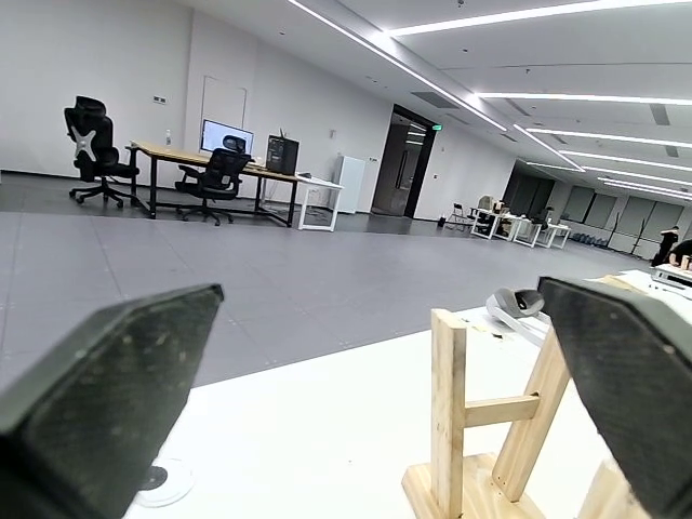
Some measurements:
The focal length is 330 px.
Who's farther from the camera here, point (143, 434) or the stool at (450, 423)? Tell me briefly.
Farther: the stool at (450, 423)
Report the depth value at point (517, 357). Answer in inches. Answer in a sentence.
That's 31.1 in.
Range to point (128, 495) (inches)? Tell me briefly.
About 2.4 in.
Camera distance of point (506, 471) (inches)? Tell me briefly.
Maybe 15.1 in.
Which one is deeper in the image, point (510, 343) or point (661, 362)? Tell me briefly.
Probably point (510, 343).
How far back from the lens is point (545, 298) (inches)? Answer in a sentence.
Point (545, 298) sits about 3.8 in away.
